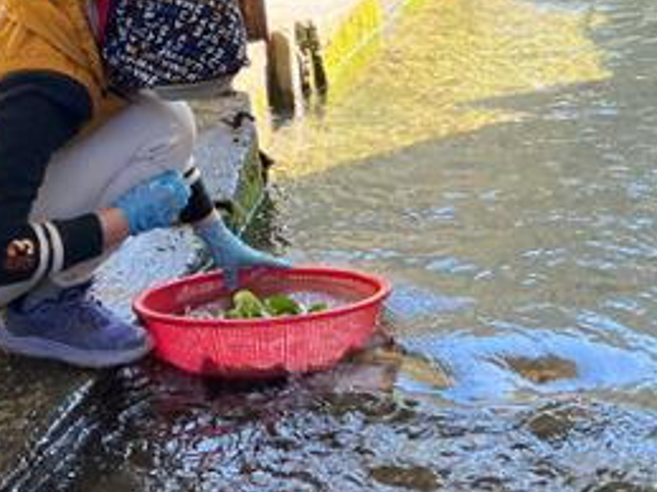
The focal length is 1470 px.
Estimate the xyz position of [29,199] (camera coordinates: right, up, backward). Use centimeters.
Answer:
(-68, 11, -339)

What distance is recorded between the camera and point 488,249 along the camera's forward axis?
479cm

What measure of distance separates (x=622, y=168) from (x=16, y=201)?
9.09 ft

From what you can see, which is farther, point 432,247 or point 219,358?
point 432,247

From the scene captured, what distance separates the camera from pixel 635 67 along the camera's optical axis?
661 centimetres

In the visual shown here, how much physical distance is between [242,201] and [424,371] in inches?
52.1

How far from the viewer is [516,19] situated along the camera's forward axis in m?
7.51

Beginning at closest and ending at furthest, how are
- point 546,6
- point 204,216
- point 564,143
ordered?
point 204,216
point 564,143
point 546,6

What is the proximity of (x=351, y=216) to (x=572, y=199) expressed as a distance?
0.80 m

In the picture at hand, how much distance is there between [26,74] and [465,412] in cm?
136

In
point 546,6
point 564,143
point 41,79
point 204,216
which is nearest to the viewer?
point 41,79

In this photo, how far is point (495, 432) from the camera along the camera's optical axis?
11.8 ft

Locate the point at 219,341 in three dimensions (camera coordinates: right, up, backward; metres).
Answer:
(-0.28, -0.24, -3.76)

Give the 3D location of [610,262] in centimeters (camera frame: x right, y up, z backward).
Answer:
(90, -5, -464)

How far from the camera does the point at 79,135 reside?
374cm

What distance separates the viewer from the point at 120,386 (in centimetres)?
383

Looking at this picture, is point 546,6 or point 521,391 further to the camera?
point 546,6

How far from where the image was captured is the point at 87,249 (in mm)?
3636

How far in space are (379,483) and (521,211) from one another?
6.34 ft

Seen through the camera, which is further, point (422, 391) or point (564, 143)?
point (564, 143)

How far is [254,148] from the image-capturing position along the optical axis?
533 cm

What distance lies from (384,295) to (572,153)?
77.7 inches

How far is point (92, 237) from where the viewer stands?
364 cm
